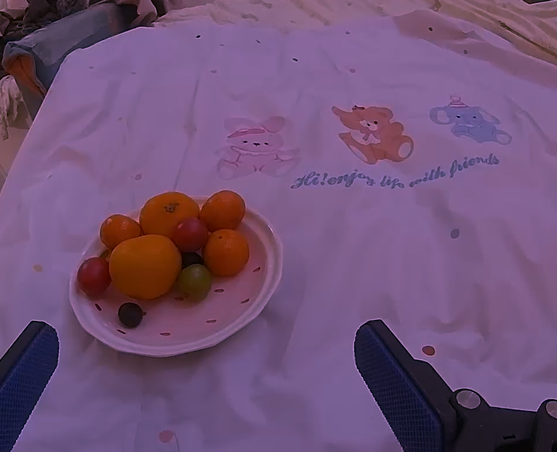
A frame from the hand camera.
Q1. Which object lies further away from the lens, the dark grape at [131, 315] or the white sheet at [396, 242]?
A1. white sheet

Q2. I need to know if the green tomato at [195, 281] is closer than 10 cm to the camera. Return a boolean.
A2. False

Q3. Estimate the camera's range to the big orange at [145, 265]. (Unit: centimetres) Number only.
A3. 28.1

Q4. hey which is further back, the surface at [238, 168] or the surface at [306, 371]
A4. surface at [238, 168]

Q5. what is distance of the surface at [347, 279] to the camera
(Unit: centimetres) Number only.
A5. 30.4

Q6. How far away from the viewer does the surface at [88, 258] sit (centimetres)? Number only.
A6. 31.9

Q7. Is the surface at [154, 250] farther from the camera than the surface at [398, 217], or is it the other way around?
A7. surface at [398, 217]

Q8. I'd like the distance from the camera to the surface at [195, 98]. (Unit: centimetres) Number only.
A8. 56.8

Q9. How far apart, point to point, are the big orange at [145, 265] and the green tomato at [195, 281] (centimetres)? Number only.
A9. 4.4

